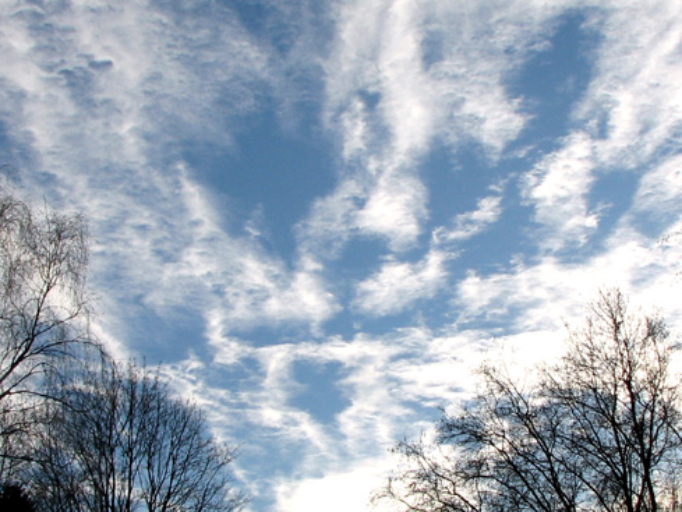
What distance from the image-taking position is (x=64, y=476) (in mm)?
22775

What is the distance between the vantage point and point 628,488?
20092 millimetres

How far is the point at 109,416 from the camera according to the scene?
24.6m

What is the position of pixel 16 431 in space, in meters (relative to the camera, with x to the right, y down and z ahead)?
(-5.55, 3.04, 15.00)

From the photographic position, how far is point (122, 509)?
24.1m

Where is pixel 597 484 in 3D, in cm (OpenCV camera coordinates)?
(655, 583, 2044)

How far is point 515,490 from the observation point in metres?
20.5

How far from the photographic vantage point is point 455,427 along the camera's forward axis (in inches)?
842

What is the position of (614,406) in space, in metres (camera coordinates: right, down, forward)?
(6.98, 3.85, 20.44)

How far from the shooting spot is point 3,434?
48.6 ft

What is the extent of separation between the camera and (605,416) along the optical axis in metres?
20.3

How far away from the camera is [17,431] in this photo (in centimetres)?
1502
